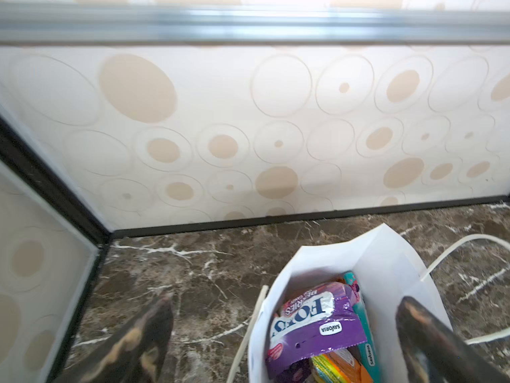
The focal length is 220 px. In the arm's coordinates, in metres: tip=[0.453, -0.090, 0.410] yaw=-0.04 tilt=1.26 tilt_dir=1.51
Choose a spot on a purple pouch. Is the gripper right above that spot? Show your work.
Purple pouch: pixel (313, 325)
Spot straight below the gripper: below the picture
Offset right in the picture ≈ 0.041 m
Offset up in the picture ≈ 0.038 m
Picture right, in the arm's axes = (cos(yaw), sin(yaw)) = (cos(-0.04), sin(-0.04)) = (0.999, -0.040)
Picture up, in the arm's axes = (-sin(yaw), cos(yaw)) = (0.040, 0.999)
Move = offset right × picture right + offset up × picture up = 0.041 × (0.999, -0.040) + 0.038 × (0.040, 0.999) = (0.042, 0.036) m
New position = tip + move = (0.453, -0.090) + (0.042, 0.036) = (0.495, -0.054) m
Distance to move = √(0.042² + 0.036²) = 0.055 m
Lined up (within 0.02 m)? 0.055 ≥ 0.02, so no
